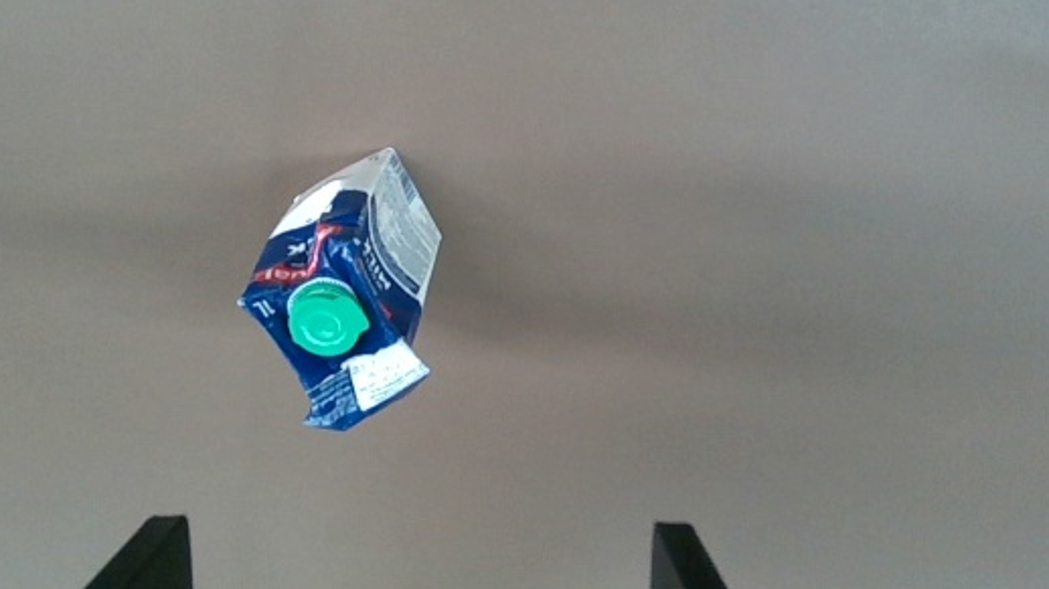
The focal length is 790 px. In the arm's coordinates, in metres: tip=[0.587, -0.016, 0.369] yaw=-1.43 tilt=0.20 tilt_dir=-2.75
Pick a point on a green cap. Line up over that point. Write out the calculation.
Green cap: pixel (325, 314)
Going straight down, the gripper lands at: (430, 179)
Offset right in the picture ~ -0.047 m
Offset up in the picture ~ -0.021 m
Picture right, in the arm's axes = (cos(yaw), sin(yaw)) = (cos(-1.43), sin(-1.43)) = (0.140, -0.990)
Picture up, in the arm's axes = (-sin(yaw), cos(yaw)) = (0.990, 0.140)
Move = offset right * picture right + offset up * picture up = -0.047 * (0.140, -0.990) + (-0.021) * (0.990, 0.140) = (-0.027, 0.044) m
Goal = tip + move = (0.587, -0.016) + (-0.027, 0.044) = (0.560, 0.028) m
Distance to move = sqrt((-0.027)**2 + 0.044**2) = 0.052 m
Already lined up (within 0.02 m)? 0.052 >= 0.02, so no
